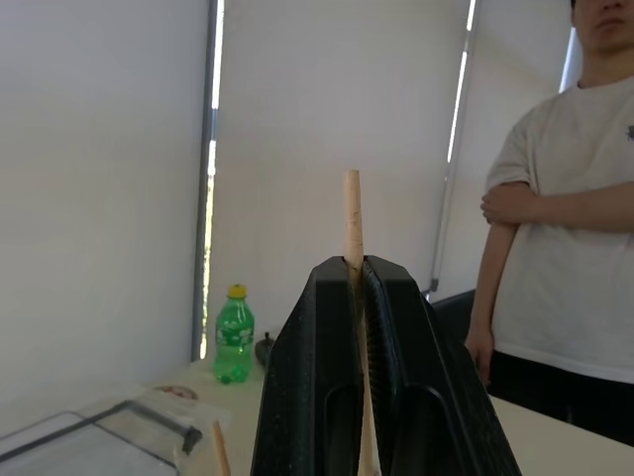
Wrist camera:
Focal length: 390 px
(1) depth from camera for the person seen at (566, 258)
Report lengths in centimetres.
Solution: ~86.0 centimetres
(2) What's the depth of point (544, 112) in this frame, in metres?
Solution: ~0.916 metres
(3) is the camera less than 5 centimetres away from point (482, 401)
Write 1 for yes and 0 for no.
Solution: 0
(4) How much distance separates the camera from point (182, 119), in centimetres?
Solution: ~78.9 centimetres
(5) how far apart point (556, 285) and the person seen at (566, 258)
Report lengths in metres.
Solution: ~0.063 metres
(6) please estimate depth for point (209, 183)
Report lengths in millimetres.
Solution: ~873 millimetres
